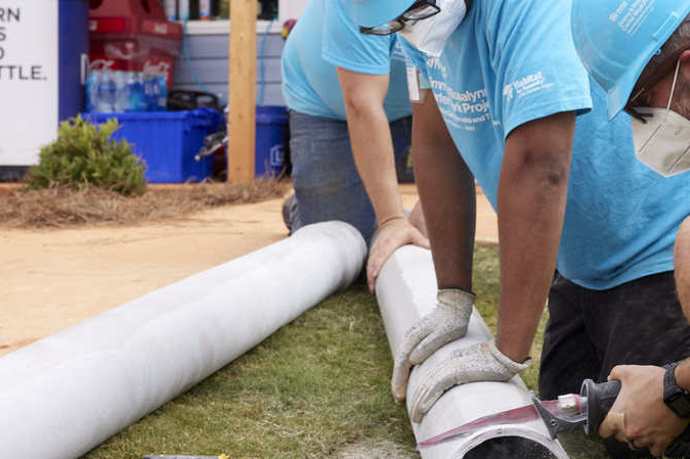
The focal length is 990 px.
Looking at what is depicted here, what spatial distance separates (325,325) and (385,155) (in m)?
0.62

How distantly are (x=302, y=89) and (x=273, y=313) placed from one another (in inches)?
51.1

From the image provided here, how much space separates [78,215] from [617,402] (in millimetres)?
4109

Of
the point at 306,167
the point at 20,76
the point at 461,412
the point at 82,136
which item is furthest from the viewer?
the point at 20,76

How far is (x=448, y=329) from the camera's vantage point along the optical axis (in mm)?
2060

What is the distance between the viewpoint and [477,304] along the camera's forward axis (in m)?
3.31

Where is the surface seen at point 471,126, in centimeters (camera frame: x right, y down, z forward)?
(27, -22, 211)

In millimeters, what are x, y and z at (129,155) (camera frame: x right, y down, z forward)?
(-1258, -433, 5894)

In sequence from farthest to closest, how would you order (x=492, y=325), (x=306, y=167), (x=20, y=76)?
(x=20, y=76) → (x=306, y=167) → (x=492, y=325)

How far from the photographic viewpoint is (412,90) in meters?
2.44

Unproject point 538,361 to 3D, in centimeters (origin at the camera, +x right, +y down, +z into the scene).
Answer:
(56, 38, 281)

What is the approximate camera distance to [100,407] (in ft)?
6.53

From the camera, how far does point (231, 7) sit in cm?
625

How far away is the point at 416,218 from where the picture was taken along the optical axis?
3.67 m

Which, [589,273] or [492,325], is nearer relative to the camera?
[589,273]

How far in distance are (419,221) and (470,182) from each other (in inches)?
52.9

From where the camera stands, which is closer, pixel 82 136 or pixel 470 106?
pixel 470 106

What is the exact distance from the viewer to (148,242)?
176 inches

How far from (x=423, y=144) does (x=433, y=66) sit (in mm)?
235

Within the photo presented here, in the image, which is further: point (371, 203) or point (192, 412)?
point (371, 203)

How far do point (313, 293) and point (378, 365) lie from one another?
0.55m

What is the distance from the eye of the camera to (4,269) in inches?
153

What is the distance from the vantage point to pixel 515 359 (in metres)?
1.86
